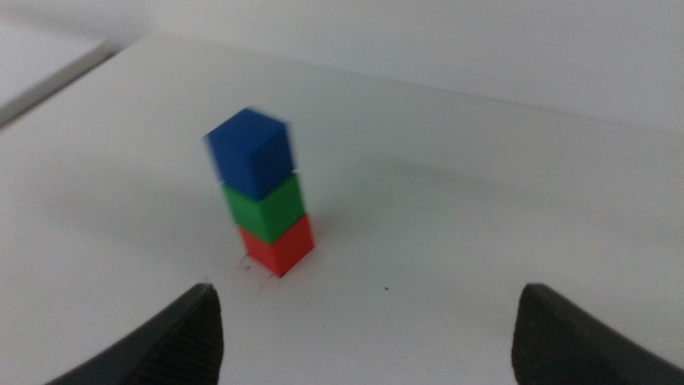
[INFO] estimated width of the small matte blue cube near [248, 140] (centimeters): 7.3
[INFO] the small matte green cube near [267, 215] z distance from camera (centimeters): 42.3
[INFO] distance from the small matte green cube near [267, 215] to the small matte blue cube near [248, 140] (centimeters): 7.2
